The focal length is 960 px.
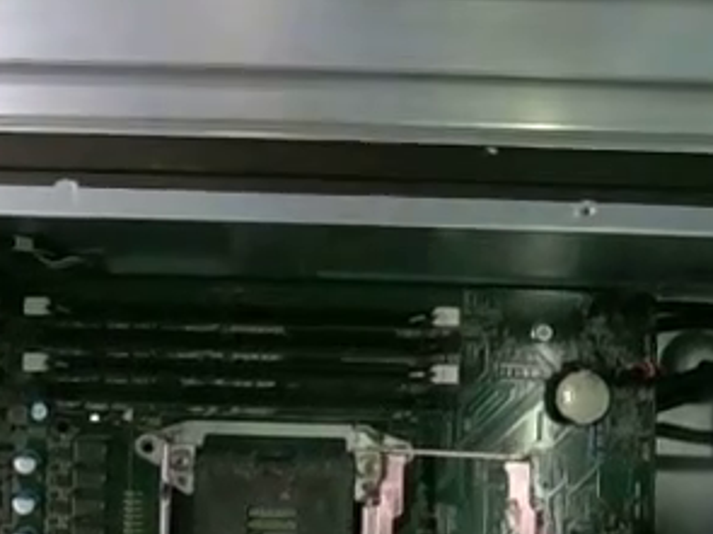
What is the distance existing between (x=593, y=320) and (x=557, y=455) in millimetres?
52

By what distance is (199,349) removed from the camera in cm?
35.2

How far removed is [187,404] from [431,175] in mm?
165

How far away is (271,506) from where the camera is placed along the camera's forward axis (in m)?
0.346

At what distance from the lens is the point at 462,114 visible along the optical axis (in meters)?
0.407

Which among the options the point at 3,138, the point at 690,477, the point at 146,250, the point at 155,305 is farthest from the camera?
the point at 690,477

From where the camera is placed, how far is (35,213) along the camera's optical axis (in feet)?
0.677

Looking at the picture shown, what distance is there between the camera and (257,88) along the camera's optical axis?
0.396 m

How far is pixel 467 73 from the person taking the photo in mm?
410

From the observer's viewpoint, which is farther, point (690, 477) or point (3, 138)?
point (690, 477)

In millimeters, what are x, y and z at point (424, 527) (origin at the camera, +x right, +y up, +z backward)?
(25, -97, -355)

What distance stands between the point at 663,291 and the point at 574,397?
0.163 feet

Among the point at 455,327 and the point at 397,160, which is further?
the point at 455,327

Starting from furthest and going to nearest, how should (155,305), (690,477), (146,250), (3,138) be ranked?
(690,477)
(155,305)
(146,250)
(3,138)

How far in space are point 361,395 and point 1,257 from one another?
139 millimetres

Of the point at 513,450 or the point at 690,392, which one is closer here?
the point at 513,450

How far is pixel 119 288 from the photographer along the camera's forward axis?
34.9cm

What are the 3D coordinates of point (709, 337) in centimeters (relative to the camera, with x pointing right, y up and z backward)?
(13.7, -2.9, -40.2)

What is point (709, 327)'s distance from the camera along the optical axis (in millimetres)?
401

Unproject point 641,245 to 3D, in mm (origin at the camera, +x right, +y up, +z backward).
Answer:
(67, 4, -244)

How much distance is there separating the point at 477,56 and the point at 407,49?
0.093 ft

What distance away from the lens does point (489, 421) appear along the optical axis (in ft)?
1.196

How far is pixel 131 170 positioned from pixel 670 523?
0.893 feet
